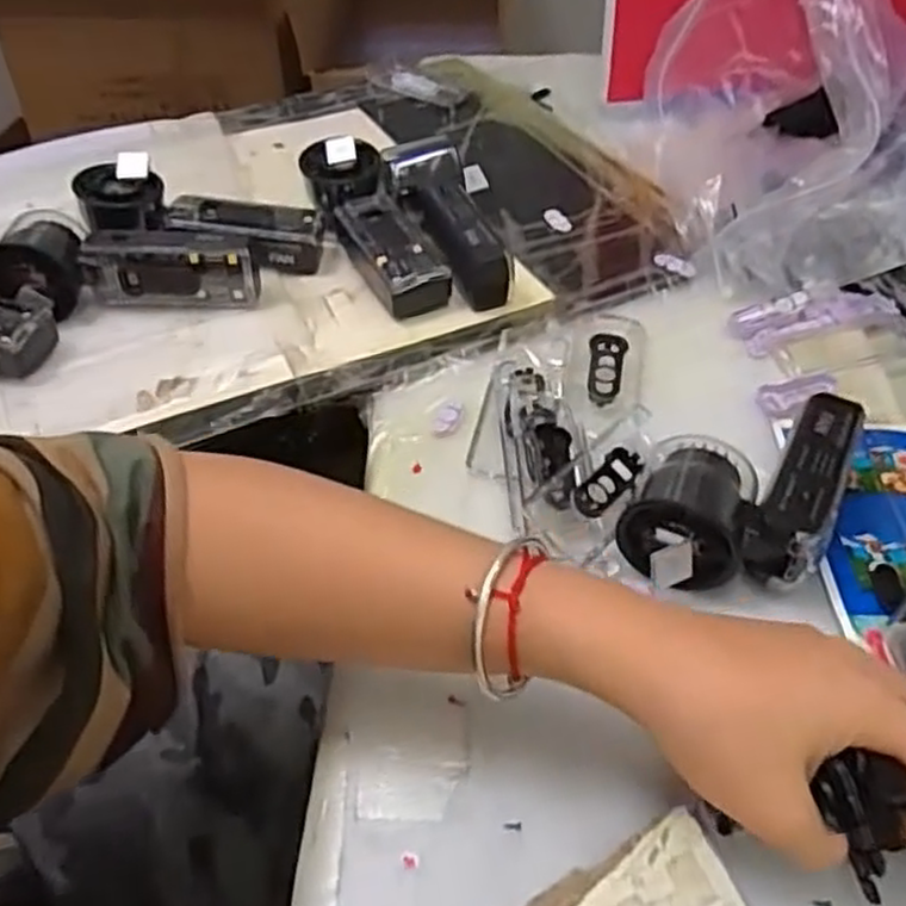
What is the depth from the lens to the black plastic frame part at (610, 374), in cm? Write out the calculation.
Opposite edges: (608, 333), (604, 406)
Physical size across the view ≈ 4.4 cm
Size in the image = √((608 − 604)² + (406 − 333)²) = 73 px
Focal length ≈ 870 px
Depth = focal length × physical size ÷ size in the image = 870 × 4.4 ÷ 73 = 52.4 cm
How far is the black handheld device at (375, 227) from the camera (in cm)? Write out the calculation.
Opposite edges: (323, 140), (430, 312)
Physical size across the view ≈ 14.2 cm
Size in the image = √((430 − 323)² + (312 − 140)²) = 203 px
Depth = focal length × physical size ÷ size in the image = 870 × 14.2 ÷ 203 = 60.9 cm
